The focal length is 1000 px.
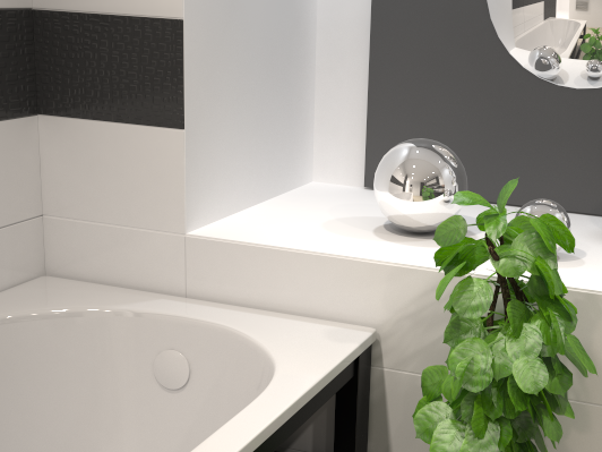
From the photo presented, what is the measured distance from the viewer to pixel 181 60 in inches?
103

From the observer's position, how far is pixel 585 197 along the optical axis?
3070mm

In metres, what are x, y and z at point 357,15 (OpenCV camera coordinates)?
(0.18, -0.68, 3.29)

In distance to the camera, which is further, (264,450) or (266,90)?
(266,90)

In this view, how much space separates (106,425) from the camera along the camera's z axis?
2688mm

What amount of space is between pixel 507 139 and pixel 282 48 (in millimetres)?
757

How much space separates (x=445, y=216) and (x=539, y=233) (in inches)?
25.2

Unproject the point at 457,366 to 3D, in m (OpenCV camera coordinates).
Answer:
(0.33, 0.29, 2.06)

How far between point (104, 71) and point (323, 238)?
0.72 m

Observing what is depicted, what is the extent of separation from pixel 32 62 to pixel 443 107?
1.24m

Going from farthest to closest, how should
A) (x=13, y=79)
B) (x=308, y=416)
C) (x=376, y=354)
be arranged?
(x=13, y=79) > (x=376, y=354) > (x=308, y=416)

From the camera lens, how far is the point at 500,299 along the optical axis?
2.39m

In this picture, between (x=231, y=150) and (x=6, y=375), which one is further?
(x=231, y=150)

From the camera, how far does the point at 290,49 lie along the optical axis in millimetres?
3186

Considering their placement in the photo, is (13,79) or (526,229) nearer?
(526,229)

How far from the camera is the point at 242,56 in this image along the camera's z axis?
2903 millimetres

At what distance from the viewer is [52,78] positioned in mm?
2790

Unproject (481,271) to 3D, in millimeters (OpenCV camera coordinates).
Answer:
(443, 111, 2435)

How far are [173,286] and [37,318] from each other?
0.36m

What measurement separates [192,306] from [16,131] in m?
0.66

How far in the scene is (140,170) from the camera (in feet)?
8.98

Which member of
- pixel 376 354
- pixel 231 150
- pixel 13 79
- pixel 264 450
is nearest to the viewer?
pixel 264 450

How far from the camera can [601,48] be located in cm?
293
